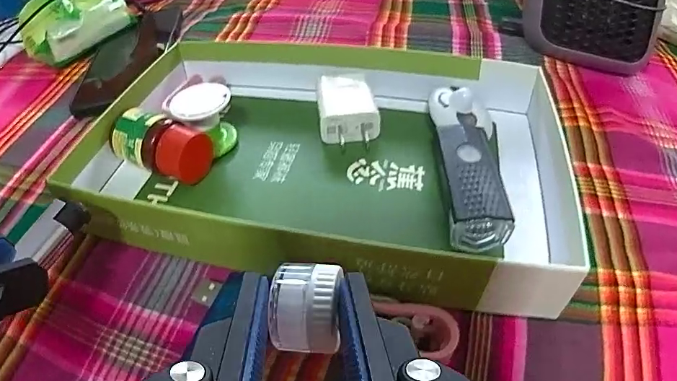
Q1. To put the white lid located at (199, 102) at the image centre by sliding the object itself, should it move left or right?
[a] left
[b] right
A1. b

Q2. In normalised coordinates running from -1 at the left edge to +1 at the right edge, is the white lid's horizontal coordinate positive or negative?
[a] positive
[b] negative
A2. b

